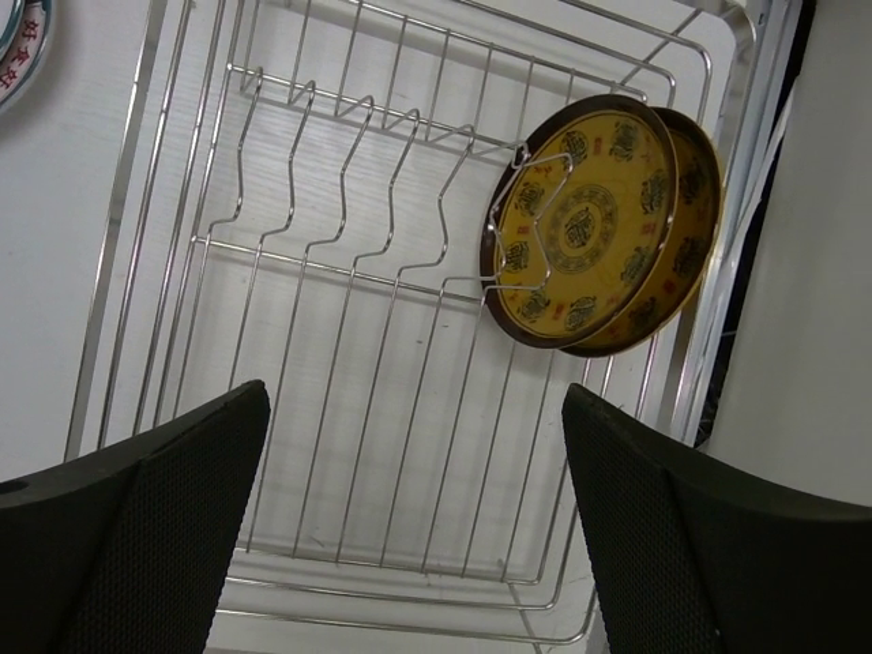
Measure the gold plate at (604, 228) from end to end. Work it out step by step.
Actual size ≈ 15.0 cm
Edge pixels: (528, 343), (626, 98)
Apparent size = sqrt((626 - 528)^2 + (343 - 98)^2) = 264 px
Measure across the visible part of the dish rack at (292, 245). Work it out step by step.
Actual size ≈ 48.9 cm
Edge pixels: (106, 233), (710, 345)
Apparent size = sqrt((710 - 106)^2 + (345 - 233)^2) = 614 px
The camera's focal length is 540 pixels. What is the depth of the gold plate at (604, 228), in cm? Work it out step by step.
Depth = focal length * actual size / apparent size = 540 * 15.0 / 264 = 30.7 cm
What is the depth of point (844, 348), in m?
0.385
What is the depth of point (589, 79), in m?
0.386
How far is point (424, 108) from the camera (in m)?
0.373
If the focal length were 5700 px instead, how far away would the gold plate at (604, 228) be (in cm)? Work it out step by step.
Depth = focal length * actual size / apparent size = 5700 * 15.0 / 264 = 323.9 cm
